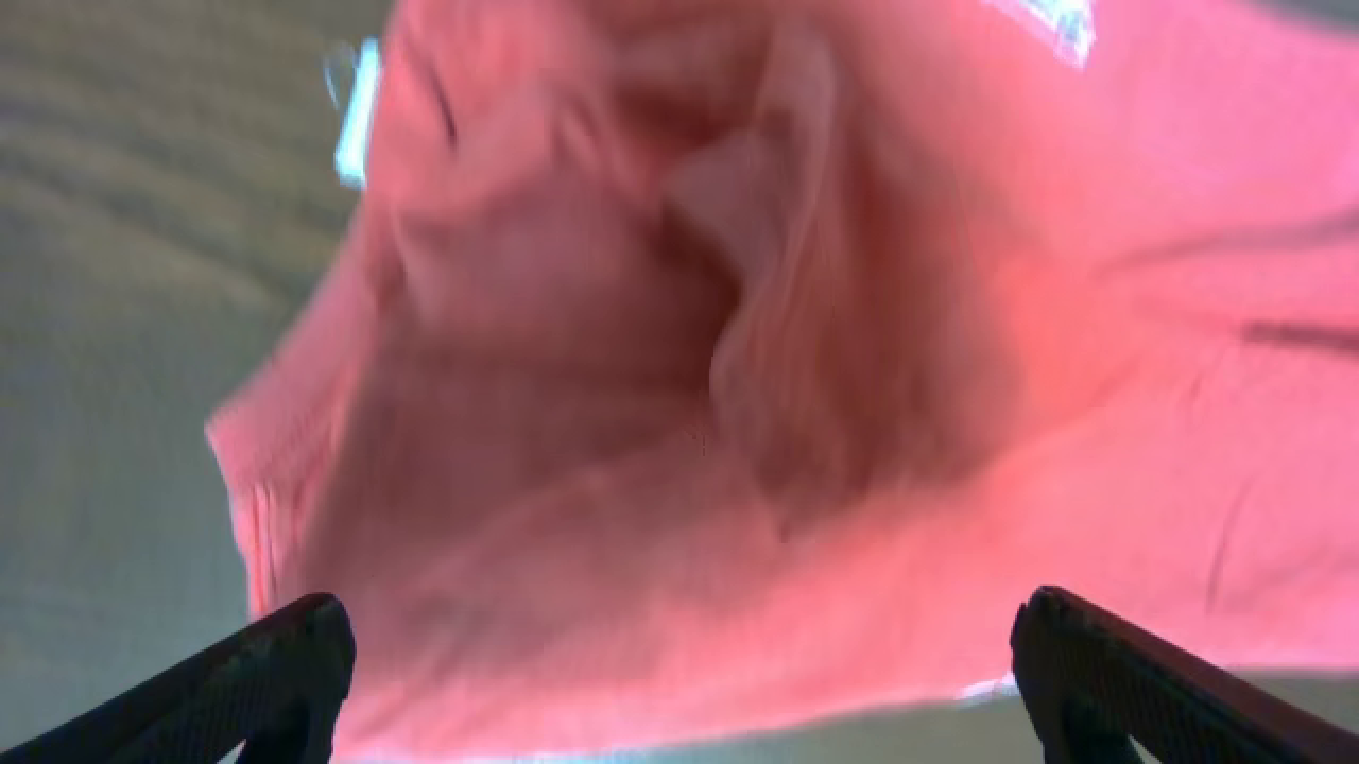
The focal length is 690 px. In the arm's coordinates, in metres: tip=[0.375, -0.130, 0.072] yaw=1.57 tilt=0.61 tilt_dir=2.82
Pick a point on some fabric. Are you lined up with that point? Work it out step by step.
Fabric: pixel (822, 336)
Spot straight below the gripper: (610, 554)
Error right in the image ≈ 0.056 m
Error up in the image ≈ 0.057 m
Image right, in the arm's axes = (cos(yaw), sin(yaw)) = (cos(1.57), sin(1.57)) = (0.001, 1.000)
Image up, in the arm's axes = (-sin(yaw), cos(yaw)) = (-1.000, 0.001)
Move = error right × image right + error up × image up = 0.056 × (0.001, 1.000) + 0.057 × (-1.000, 0.001) = (-0.057, 0.056) m
Target = tip + move = (0.375, -0.130) + (-0.057, 0.056) = (0.318, -0.074) m
Distance to move = √((-0.057)² + 0.056²) = 0.080 m
Lined up (within 0.02 m)? 0.080 ≥ 0.02, so no
